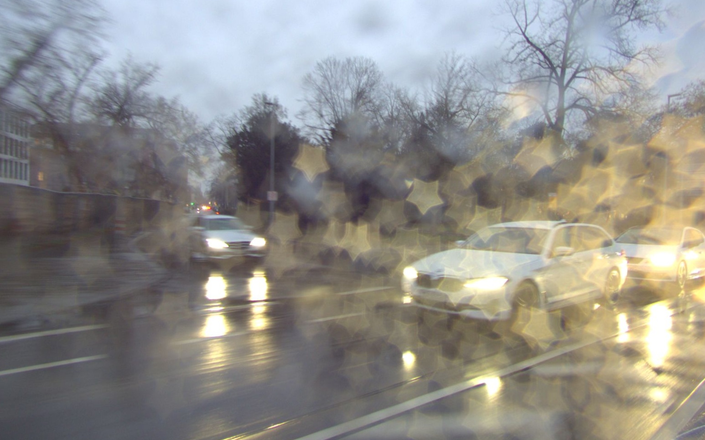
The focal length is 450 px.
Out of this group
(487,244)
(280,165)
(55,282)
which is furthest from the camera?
(280,165)

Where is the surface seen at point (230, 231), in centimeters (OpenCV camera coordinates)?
(-392, 36, 1440)

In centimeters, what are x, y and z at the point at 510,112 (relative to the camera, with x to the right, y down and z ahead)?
(1144, -759, 3381)

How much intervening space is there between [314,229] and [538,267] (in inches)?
900

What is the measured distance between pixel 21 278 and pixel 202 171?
58357 mm

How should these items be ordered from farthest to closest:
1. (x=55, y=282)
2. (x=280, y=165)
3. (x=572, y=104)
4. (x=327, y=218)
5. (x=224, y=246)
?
(x=280, y=165), (x=572, y=104), (x=327, y=218), (x=224, y=246), (x=55, y=282)

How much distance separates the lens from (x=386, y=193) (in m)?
35.8

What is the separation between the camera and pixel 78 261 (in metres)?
12.5

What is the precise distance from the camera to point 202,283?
9737 millimetres

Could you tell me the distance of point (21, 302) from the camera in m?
7.17

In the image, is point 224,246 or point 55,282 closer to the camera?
point 55,282

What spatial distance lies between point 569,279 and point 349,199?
23.5m

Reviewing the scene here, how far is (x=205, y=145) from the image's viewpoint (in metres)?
66.5

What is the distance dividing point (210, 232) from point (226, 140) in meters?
30.7

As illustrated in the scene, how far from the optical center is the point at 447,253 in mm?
7412

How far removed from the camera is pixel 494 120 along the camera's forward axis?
27.7 m

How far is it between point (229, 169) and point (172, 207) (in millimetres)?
17663

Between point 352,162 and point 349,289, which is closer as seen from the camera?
point 349,289

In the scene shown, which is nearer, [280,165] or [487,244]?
[487,244]

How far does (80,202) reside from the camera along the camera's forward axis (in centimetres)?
2143

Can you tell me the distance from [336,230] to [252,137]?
1758 centimetres

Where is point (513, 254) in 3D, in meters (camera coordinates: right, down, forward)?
(2.39, 0.49, 6.93)

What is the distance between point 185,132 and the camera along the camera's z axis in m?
60.7
